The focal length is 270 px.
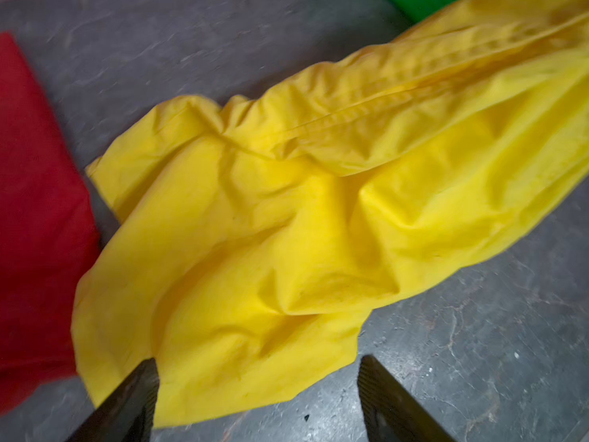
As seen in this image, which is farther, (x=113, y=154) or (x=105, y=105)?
(x=105, y=105)

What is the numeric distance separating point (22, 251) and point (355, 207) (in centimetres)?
29.1

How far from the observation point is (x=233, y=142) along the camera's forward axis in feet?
0.76

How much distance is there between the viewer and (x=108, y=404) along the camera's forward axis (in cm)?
6.6

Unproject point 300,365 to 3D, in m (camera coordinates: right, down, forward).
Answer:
(0.003, 0.104, 0.210)

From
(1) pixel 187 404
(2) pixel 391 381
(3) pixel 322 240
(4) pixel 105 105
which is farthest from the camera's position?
(4) pixel 105 105

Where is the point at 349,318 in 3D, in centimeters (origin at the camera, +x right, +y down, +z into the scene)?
(4.3, 7.4, 22.7)

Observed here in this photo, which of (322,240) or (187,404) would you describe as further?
(322,240)

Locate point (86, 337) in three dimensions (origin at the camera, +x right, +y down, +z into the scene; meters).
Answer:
(-0.151, 0.079, 0.175)

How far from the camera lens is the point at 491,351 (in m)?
0.31

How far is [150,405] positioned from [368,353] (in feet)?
0.77

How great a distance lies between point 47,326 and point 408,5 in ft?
1.86

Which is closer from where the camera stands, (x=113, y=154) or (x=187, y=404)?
(x=187, y=404)

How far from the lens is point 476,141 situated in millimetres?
205

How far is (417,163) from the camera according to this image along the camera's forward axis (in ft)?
0.70

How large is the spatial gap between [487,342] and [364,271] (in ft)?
0.60

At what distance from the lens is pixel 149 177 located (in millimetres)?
253

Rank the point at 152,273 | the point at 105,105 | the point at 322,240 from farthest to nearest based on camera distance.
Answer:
the point at 105,105 > the point at 322,240 > the point at 152,273

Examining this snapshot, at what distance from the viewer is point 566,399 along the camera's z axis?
0.32 metres

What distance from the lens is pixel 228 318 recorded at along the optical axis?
0.648 feet

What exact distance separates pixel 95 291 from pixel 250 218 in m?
0.13

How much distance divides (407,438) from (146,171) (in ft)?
0.90

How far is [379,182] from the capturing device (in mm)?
218
